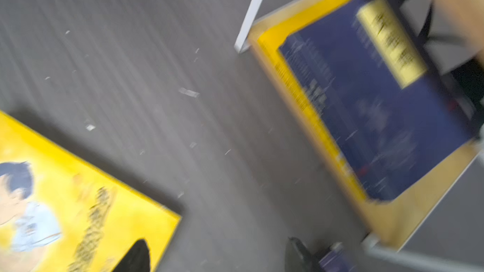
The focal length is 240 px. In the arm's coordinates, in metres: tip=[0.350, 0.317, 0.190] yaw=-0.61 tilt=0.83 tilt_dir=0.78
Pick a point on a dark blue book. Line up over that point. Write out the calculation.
Dark blue book: at (395, 120)
Spot straight below the gripper: (185, 221)
Offset right in the image ≈ 0.205 m
Offset up in the image ≈ 0.091 m
Image right, in the arm's axes = (cos(yaw), sin(yaw)) = (cos(-0.61), sin(-0.61)) = (0.820, -0.573)
Image up, in the arm's axes = (-sin(yaw), cos(yaw)) = (0.573, 0.820)
Move = offset right × image right + offset up × image up = 0.205 × (0.820, -0.573) + 0.091 × (0.573, 0.820) = (0.220, -0.043) m
New position = tip + move = (0.350, 0.317) + (0.220, -0.043) = (0.570, 0.274) m
Length of the move = √(0.220² + (-0.043)²) = 0.224 m
Lined up before the move (within 0.02 m)? 0.224 ≥ 0.02, so no
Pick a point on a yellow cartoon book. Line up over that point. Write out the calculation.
Yellow cartoon book: at (20, 225)
Spot straight below the gripper: (185, 221)
Offset right in the image ≈ -0.153 m
Offset up in the image ≈ -0.001 m
Image right, in the arm's axes = (cos(yaw), sin(yaw)) = (cos(-0.61), sin(-0.61)) = (0.820, -0.573)
Image up, in the arm's axes = (-sin(yaw), cos(yaw)) = (0.573, 0.820)
Move = offset right × image right + offset up × image up = -0.153 × (0.820, -0.573) + (-0.001) × (0.573, 0.820) = (-0.126, 0.087) m
New position = tip + move = (0.350, 0.317) + (-0.126, 0.087) = (0.224, 0.404) m
Length of the move = √((-0.126)² + 0.087²) = 0.153 m
Lined up before the move (within 0.02 m)? 0.153 ≥ 0.02, so no
